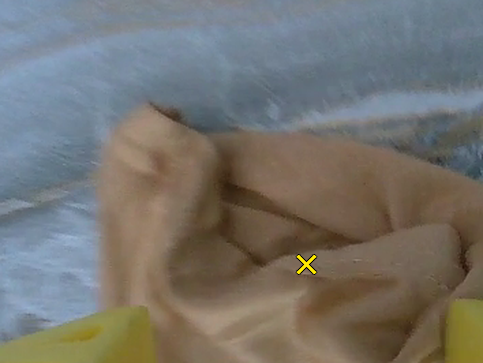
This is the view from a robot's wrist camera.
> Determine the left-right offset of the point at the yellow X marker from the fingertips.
right by 2 millimetres
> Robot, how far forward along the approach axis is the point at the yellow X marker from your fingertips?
24 millimetres
